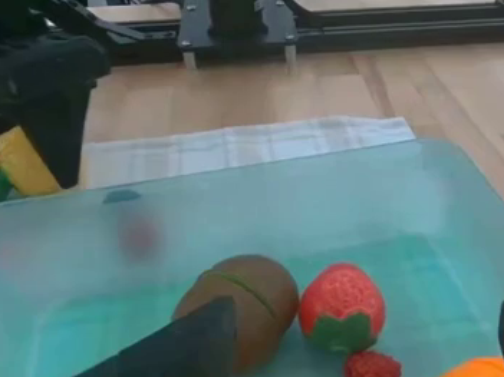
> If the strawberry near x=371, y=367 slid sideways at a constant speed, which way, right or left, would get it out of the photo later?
left
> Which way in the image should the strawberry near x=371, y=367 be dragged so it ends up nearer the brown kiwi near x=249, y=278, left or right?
left
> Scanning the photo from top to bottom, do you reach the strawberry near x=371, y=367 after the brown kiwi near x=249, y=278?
yes
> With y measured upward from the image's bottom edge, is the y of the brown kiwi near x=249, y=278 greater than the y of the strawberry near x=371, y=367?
yes
